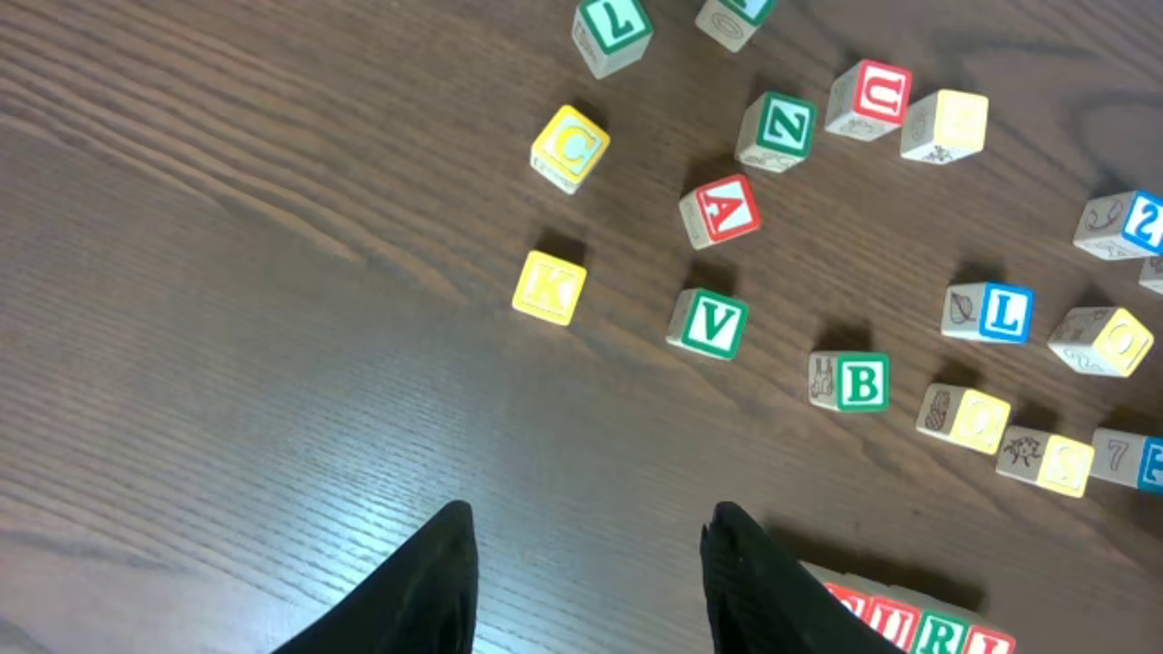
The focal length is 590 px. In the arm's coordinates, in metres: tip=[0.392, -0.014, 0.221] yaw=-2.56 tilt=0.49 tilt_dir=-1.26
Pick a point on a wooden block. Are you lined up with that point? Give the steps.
Wooden block: pixel (1100, 338)
Going straight down, the gripper lands at: (523, 396)
Offset right in the image ≈ 0.321 m
Offset up in the image ≈ 0.033 m
Image right, in the arm's axes = (cos(yaw), sin(yaw)) = (cos(-2.56), sin(-2.56)) = (-0.836, -0.549)
Image up, in the arm's axes = (-sin(yaw), cos(yaw)) = (0.549, -0.836)
Move = offset right × image right + offset up × image up = 0.321 × (-0.836, -0.549) + 0.033 × (0.549, -0.836) = (-0.250, -0.204) m
Target = tip + move = (0.392, -0.014) + (-0.250, -0.204) = (0.142, -0.218) m
Distance to move = √((-0.250)² + (-0.204)²) = 0.323 m
Lined up (within 0.02 m)? 0.323 ≥ 0.02, so no
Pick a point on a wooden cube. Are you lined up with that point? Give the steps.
Wooden cube: pixel (773, 146)
Going straight down, the gripper lands at: (523, 396)
Offset right in the image ≈ 0.126 m
Offset up in the image ≈ 0.132 m
Image right, in the arm's axes = (cos(yaw), sin(yaw)) = (cos(-2.56), sin(-2.56)) = (-0.836, -0.549)
Image up, in the arm's axes = (-sin(yaw), cos(yaw)) = (0.549, -0.836)
Move = offset right × image right + offset up × image up = 0.126 × (-0.836, -0.549) + 0.132 × (0.549, -0.836) = (-0.033, -0.180) m
Target = tip + move = (0.392, -0.014) + (-0.033, -0.180) = (0.359, -0.194) m
Distance to move = √((-0.033)² + (-0.180)²) = 0.183 m
Lined up (within 0.02 m)? 0.183 ≥ 0.02, so no
